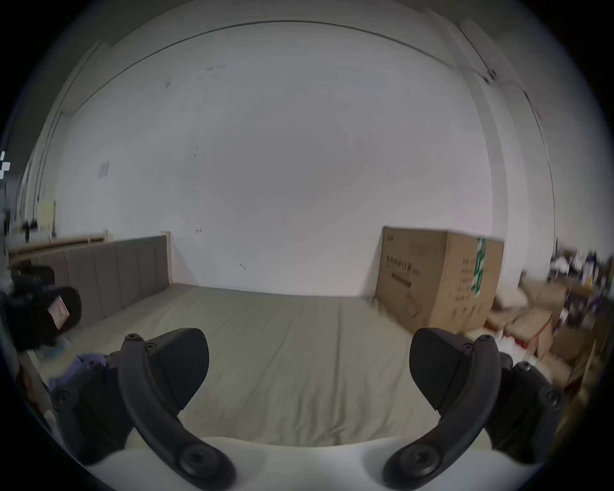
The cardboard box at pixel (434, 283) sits 630 mm from the camera.
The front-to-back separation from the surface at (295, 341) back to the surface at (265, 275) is 506 mm.
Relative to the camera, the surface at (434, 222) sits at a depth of 1169 mm.
